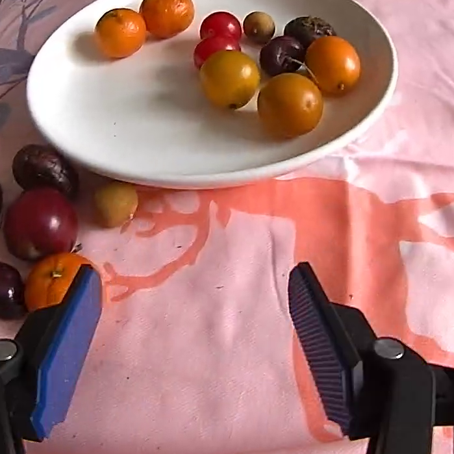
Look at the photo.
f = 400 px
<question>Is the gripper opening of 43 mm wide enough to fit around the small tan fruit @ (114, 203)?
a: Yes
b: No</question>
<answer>a</answer>
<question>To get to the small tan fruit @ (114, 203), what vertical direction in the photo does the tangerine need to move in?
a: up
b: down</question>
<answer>a</answer>
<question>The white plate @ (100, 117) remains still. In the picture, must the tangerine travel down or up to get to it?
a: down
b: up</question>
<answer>b</answer>
